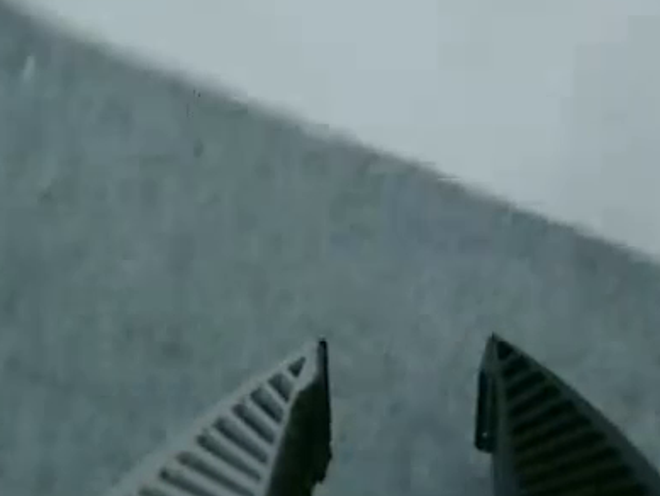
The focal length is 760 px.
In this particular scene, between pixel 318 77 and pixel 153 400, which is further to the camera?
pixel 318 77

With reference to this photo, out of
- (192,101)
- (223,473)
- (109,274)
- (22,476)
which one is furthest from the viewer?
(192,101)

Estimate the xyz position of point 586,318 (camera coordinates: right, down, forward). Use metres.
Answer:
(0.138, 0.038, 0.403)

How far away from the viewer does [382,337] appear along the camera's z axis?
0.380 meters

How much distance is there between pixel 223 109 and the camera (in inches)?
17.85

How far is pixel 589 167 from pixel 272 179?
197 millimetres

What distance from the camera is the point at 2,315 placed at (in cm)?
36.2

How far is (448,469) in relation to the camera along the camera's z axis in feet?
1.137

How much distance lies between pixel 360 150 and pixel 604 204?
15.6cm

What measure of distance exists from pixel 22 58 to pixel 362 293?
0.784ft

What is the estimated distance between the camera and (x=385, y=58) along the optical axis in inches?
18.47

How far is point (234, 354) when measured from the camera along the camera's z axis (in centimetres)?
36.5

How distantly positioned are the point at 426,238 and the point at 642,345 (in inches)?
5.10

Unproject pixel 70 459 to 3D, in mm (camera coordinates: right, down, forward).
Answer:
(-105, 86, 329)

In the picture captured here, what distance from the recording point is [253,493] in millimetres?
91

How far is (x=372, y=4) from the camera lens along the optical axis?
0.448 metres

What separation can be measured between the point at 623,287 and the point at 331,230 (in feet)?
0.550

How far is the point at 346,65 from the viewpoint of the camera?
486mm

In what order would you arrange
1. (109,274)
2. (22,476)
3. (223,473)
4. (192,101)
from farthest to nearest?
(192,101) → (109,274) → (22,476) → (223,473)

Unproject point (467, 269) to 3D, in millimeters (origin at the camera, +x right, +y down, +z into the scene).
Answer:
(75, 12, 411)

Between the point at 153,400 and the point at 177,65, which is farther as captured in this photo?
the point at 177,65

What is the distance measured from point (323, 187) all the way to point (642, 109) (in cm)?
18.7

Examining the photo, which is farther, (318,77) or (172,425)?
(318,77)
